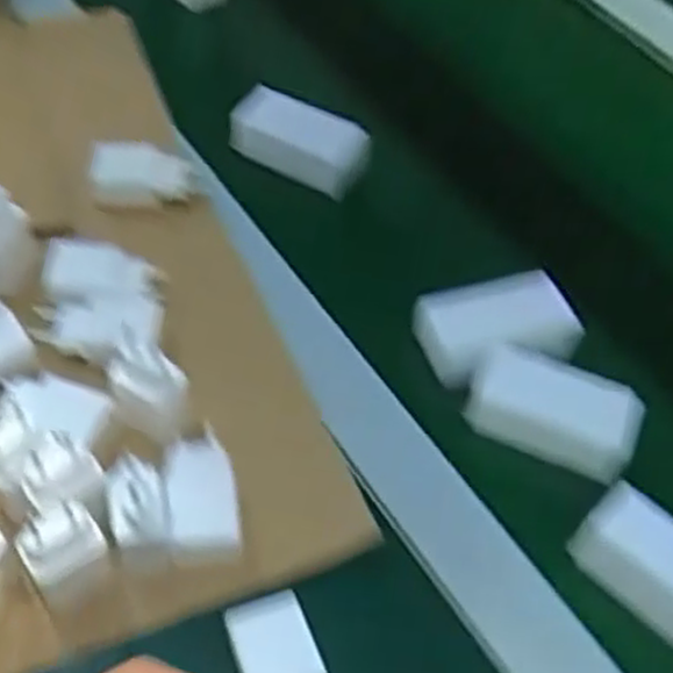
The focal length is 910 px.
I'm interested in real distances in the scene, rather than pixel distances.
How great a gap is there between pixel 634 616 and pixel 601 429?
4.14 inches

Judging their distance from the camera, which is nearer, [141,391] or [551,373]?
[141,391]

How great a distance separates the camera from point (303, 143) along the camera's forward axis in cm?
68.4

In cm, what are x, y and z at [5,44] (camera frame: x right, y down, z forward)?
(-27.7, -24.4, 75.3)

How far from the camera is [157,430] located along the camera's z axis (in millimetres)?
512

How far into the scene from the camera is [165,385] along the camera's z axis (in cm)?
49.5

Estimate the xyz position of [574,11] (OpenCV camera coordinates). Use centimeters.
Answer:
(22.5, -30.9, 92.1)

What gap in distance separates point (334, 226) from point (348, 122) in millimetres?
140

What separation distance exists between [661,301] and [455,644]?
1.157ft

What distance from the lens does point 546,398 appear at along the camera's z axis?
0.547 m

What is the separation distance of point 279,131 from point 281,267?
0.130 m

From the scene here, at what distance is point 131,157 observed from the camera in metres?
0.635

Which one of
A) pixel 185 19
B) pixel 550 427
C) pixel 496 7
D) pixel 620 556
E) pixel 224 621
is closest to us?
pixel 224 621

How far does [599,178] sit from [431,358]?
0.234 metres

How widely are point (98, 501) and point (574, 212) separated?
45.2cm

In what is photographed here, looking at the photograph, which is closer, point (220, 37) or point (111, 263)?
point (111, 263)

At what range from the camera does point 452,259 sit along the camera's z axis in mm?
792

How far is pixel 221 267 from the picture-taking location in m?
0.609

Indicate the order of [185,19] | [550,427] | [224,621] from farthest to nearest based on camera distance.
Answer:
[185,19]
[550,427]
[224,621]

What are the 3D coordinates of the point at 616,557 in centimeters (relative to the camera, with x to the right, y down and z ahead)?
(14.7, 11.7, 48.9)

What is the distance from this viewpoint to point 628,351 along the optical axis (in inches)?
28.41

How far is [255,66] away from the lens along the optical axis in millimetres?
842

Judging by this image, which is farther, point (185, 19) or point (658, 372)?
point (185, 19)
